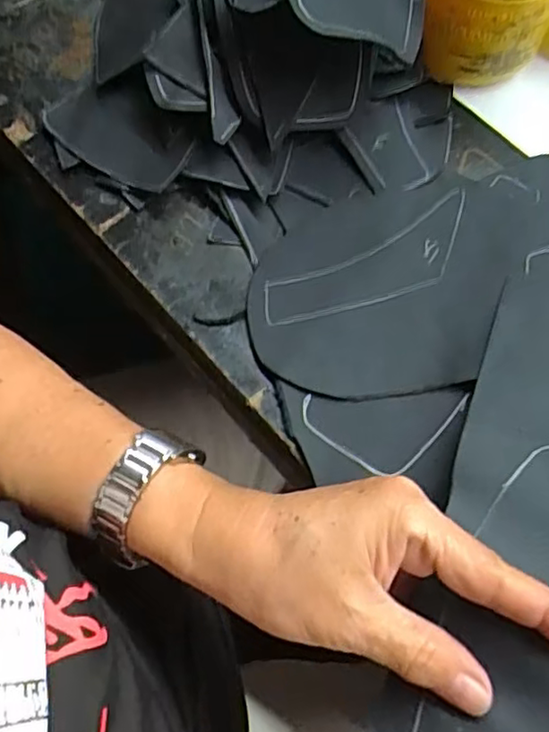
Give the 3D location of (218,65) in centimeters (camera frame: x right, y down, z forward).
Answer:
(-3.1, -16.5, 34.5)

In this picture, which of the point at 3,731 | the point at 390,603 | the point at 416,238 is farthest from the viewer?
the point at 416,238

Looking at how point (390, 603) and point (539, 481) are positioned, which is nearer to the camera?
point (390, 603)

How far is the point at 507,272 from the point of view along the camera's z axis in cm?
33.3

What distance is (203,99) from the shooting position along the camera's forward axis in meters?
0.349

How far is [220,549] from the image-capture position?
9.65 inches

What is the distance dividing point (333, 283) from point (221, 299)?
0.061 m

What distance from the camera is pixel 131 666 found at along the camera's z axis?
258mm

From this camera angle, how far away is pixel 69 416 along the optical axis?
0.926 feet

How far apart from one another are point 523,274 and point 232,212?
0.162 meters

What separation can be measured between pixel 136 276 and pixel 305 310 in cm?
9.4

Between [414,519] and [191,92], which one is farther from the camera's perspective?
[191,92]

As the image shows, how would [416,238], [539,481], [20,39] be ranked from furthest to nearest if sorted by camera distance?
[20,39]
[416,238]
[539,481]

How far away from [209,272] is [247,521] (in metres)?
0.155

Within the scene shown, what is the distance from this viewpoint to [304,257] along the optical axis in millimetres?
346

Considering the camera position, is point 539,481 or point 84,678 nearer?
point 84,678

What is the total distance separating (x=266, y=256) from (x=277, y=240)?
0.011m

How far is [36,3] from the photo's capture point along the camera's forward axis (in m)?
0.421

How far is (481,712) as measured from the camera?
0.236 meters

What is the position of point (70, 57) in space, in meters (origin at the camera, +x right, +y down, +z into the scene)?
(-0.132, -0.199, 0.407)

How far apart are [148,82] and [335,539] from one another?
27.5 centimetres

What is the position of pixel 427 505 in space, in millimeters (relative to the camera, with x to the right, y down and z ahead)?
(58, 52, 243)

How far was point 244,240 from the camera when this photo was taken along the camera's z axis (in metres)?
0.354
